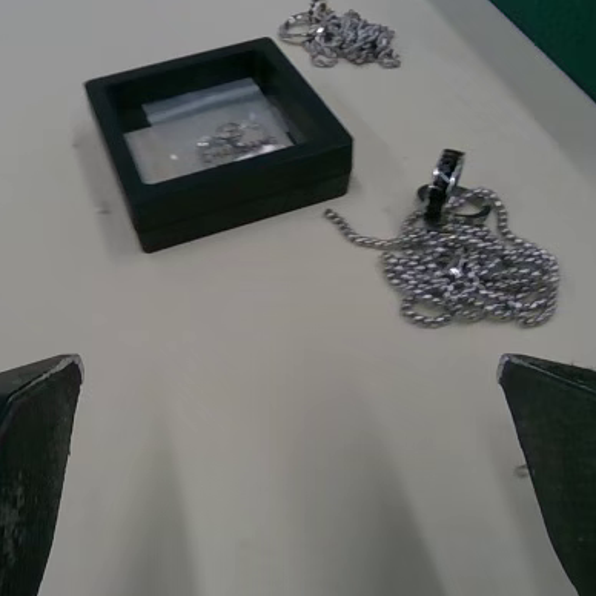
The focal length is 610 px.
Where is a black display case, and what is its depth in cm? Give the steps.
Position in the image: (306, 169)
Opposite edges: (114, 168), (324, 106)
Span in the image = √((324 − 114)² + (168 − 106)²) = 219 px
Real span ≈ 6.7 cm
Distance from the camera = focal length × real span / span in the image = 610 × 6.7 / 219 = 18.7 cm
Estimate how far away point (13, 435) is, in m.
0.072
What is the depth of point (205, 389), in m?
0.147
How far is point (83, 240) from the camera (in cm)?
18.5
